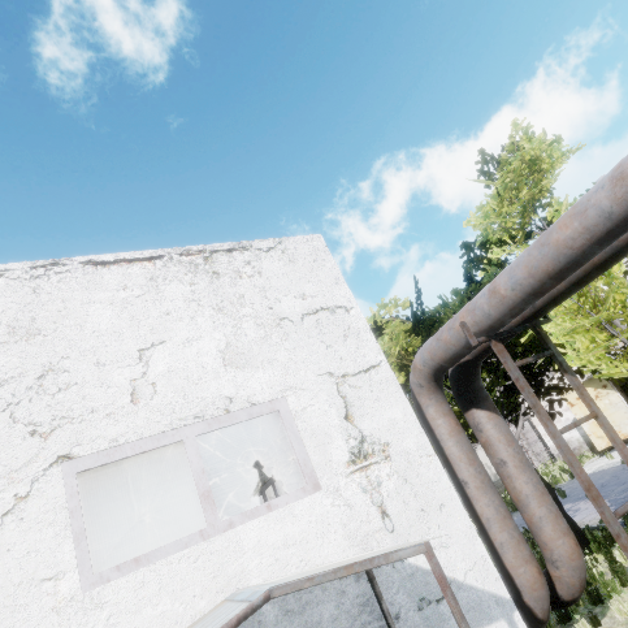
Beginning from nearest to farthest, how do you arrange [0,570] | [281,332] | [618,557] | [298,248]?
[0,570], [281,332], [298,248], [618,557]

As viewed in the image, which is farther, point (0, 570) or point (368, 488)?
point (368, 488)

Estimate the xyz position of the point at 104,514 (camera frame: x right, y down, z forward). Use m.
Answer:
(-8.08, 7.79, 15.96)

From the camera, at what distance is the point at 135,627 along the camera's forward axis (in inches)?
155

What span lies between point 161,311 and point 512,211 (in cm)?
806

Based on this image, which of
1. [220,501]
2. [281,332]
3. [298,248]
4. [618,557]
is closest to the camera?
[281,332]

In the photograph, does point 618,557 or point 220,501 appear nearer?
point 618,557

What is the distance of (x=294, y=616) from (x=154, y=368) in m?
3.32

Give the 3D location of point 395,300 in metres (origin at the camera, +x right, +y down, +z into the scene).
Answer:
(2.69, -0.39, 13.53)

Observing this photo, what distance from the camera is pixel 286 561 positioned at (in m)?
4.63

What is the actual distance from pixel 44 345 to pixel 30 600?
8.89ft

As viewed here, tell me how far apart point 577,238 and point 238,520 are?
193 inches

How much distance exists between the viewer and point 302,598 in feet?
14.7

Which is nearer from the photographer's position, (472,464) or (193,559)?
(193,559)

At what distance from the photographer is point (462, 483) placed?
654 centimetres

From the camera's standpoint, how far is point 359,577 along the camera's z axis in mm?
4761

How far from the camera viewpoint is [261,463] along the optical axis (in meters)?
12.9

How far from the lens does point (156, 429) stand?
4.99 m

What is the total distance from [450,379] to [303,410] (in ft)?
11.1

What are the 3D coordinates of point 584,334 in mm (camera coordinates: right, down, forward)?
(5167, 417, 7813)

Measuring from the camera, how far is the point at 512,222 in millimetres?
10271

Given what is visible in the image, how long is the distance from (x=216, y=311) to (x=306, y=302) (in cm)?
146

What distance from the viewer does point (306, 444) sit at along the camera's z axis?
17.9ft
